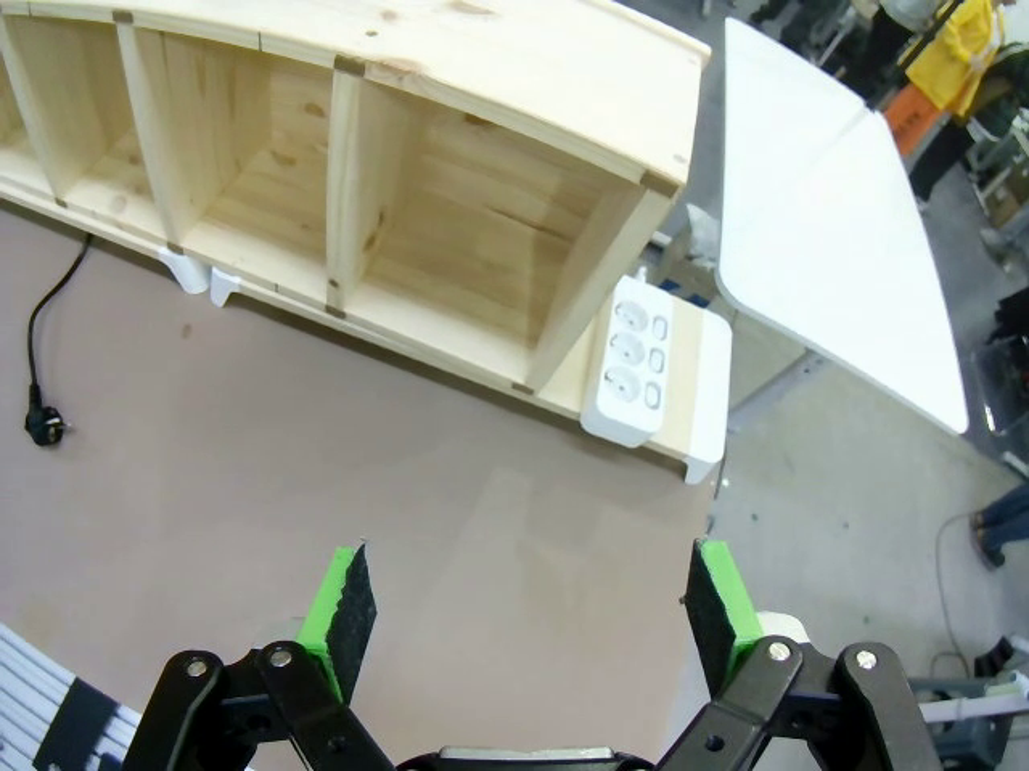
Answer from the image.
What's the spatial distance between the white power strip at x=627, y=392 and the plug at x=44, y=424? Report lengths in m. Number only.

0.563

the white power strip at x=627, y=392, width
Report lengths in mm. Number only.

76

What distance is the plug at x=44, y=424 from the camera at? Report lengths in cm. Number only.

42.1

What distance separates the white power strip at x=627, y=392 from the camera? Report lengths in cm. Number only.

53.5

